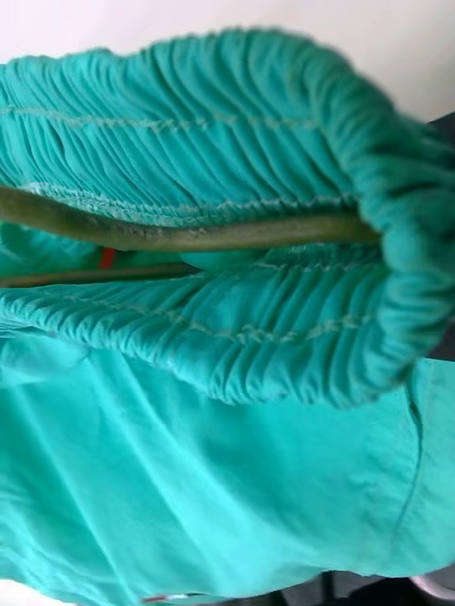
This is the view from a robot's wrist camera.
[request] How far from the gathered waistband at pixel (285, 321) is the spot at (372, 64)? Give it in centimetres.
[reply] 12.6 cm
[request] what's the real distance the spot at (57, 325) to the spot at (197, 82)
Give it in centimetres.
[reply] 6.3 cm
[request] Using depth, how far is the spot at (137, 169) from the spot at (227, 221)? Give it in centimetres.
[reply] 2.5 cm
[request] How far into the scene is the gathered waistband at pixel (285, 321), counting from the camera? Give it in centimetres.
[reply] 7.9 cm
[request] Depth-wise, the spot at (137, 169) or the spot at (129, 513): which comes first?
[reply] the spot at (137, 169)
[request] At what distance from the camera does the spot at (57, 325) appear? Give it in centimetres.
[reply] 9.0 cm
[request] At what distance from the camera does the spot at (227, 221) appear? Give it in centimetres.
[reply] 9.0 cm
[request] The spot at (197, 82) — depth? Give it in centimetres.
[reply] 7.5 cm
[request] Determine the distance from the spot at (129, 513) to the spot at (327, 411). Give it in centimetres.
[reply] 10.6 cm
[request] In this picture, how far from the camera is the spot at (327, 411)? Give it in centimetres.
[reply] 13.6 cm
